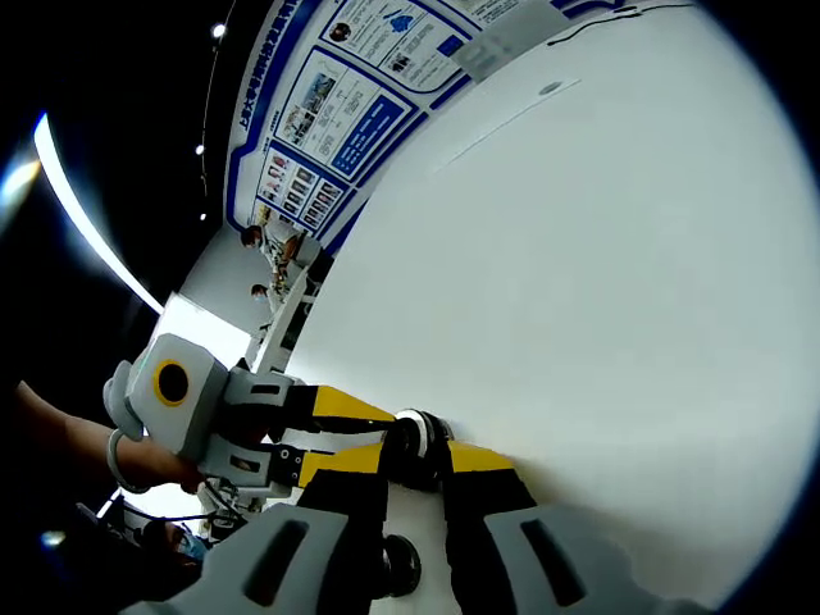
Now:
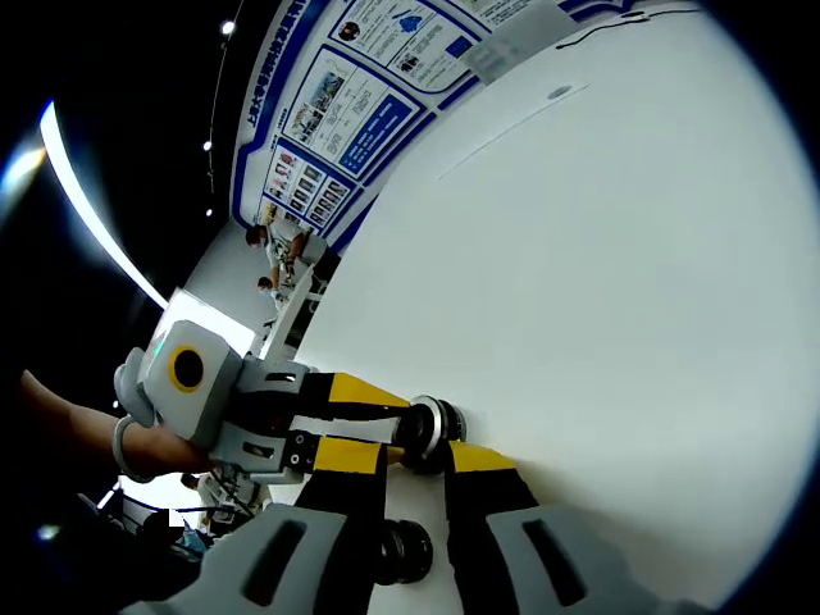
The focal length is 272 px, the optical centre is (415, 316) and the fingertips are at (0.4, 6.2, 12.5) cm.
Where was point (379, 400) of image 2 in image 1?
[363, 414]
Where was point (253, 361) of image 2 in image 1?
[238, 373]
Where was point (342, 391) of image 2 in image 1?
[326, 405]
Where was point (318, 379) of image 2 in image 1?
[302, 392]
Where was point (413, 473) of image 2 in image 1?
[402, 486]
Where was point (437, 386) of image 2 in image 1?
[422, 398]
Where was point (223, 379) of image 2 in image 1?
[209, 392]
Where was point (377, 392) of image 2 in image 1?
[361, 406]
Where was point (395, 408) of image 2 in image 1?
[380, 422]
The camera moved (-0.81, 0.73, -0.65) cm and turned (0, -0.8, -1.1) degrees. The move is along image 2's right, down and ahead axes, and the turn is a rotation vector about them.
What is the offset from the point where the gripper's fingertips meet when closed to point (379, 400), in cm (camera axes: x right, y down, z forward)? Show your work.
Same point in image 1: (363, 414)
Lens distortion: too large to triangulate
Estimated depth: about 14.3 cm
Right of the camera: about -1.9 cm
Down from the camera: about 4.6 cm
Offset = (right, down, depth) - fingertips = (-1.9, 4.6, 14.3) - (0.4, 6.2, 12.5) = (-2.3, -1.6, 1.8) cm
If I closed now, would that point be between the fingertips? no
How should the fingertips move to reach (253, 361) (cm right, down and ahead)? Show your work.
Same point in image 1: (238, 373)
Lens distortion: too large to triangulate
Estimated depth: about 16.8 cm
Right of the camera: about -11.6 cm
Down from the camera: about 3.2 cm
Offset = (right, down, depth) - fingertips = (-11.6, 3.2, 16.8) - (0.4, 6.2, 12.5) = (-12.0, -3.0, 4.3) cm
If I closed now, would that point be between the fingertips? no
